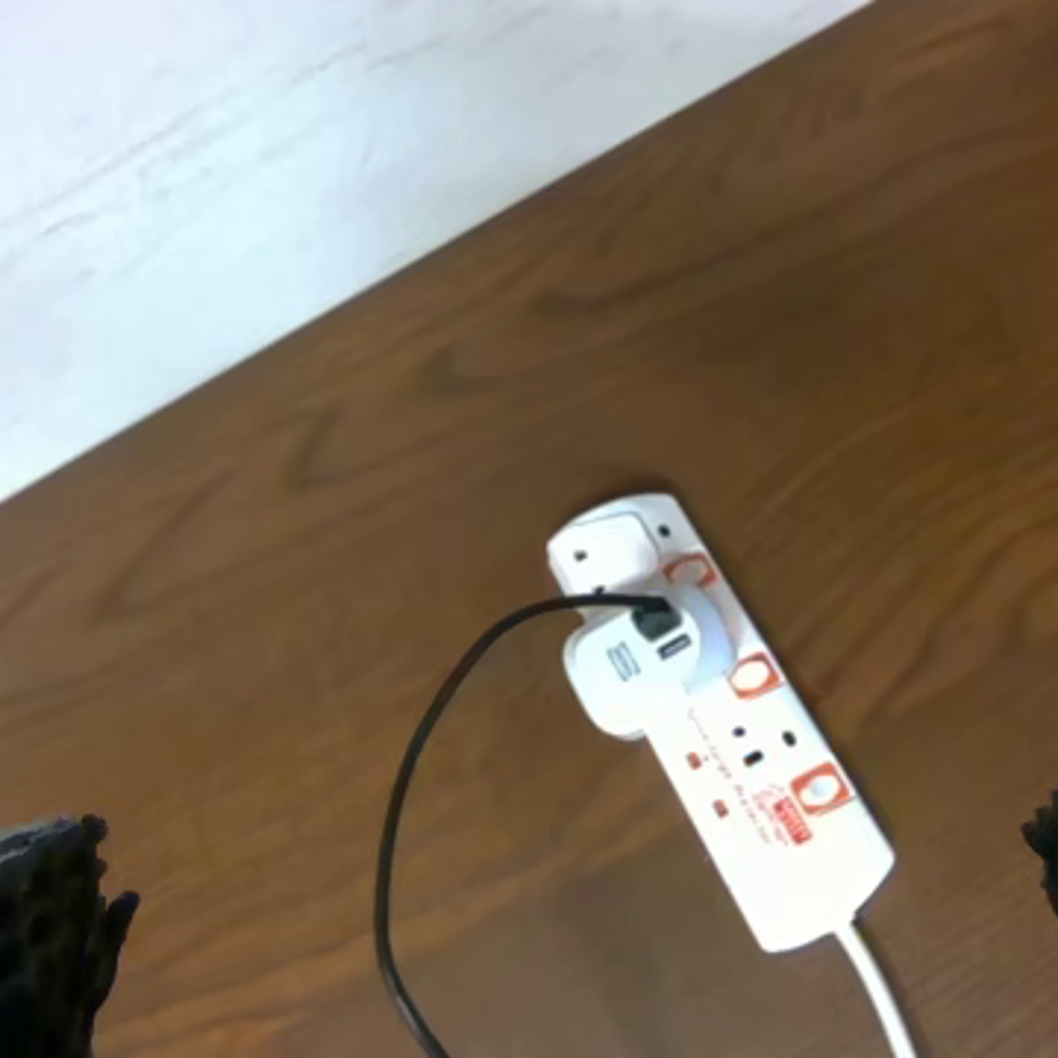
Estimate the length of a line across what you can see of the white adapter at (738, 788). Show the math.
True size ≈ 6.5 cm
Endpoints: (690, 818), (821, 738)
Size in pixels = sqrt((821 - 690)^2 + (818 - 738)^2) = 153 px
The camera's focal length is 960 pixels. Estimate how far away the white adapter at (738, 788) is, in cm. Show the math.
Depth = focal length * true size / size in pixels = 960 * 6.5 / 153 = 40.8 cm
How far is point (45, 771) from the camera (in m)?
0.515
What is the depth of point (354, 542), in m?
0.514
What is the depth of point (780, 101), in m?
0.542
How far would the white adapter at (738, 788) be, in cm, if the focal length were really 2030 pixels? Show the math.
Depth = focal length * true size / size in pixels = 2030 * 6.5 / 153 = 86.2 cm
